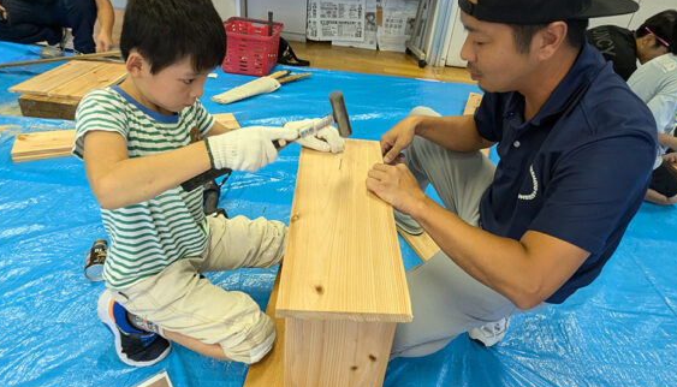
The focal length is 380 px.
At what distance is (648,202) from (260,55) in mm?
3147

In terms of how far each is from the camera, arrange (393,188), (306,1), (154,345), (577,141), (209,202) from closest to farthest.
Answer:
(577,141)
(393,188)
(154,345)
(209,202)
(306,1)

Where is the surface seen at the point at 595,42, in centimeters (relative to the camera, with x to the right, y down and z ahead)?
(169, -99, 236)

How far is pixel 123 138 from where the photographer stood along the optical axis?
0.98m

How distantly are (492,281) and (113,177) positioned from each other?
93cm

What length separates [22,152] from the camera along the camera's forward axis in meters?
2.12

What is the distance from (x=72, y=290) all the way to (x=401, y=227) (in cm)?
141

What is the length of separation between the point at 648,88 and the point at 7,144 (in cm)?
351

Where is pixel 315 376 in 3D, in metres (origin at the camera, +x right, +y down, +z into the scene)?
(-0.05, 0.47, 1.00)

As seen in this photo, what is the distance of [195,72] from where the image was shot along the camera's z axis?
3.30ft

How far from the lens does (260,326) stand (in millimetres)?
1241

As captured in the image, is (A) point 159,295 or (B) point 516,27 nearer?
(B) point 516,27

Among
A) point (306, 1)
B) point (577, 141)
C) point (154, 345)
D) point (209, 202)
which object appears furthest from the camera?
point (306, 1)

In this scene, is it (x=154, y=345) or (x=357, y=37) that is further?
(x=357, y=37)

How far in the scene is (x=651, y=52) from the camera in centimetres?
219

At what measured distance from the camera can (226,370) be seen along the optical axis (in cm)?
136

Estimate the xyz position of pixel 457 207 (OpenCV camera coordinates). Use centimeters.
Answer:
(51, 6, 159)

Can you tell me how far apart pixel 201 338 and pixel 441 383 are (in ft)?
2.77

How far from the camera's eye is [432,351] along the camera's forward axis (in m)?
1.27

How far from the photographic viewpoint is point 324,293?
846 millimetres

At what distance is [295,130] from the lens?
43.1 inches

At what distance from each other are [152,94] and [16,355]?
1.03 meters
